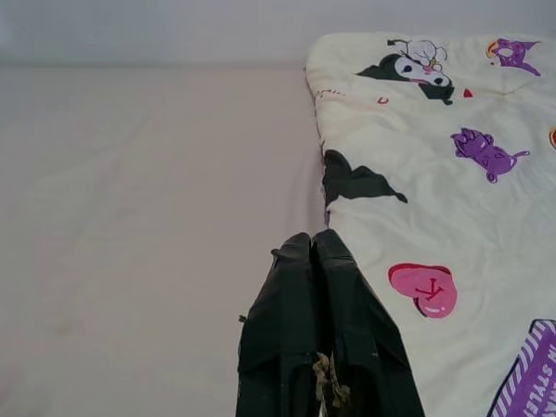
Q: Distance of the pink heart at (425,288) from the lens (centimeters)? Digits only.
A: 39.3
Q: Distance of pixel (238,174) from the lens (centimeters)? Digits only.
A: 61.2
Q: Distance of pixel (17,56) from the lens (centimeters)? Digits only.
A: 95.8
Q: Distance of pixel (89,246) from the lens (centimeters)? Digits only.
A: 50.8
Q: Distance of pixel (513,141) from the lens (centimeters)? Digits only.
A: 60.2
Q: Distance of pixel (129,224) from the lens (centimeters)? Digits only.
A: 53.6
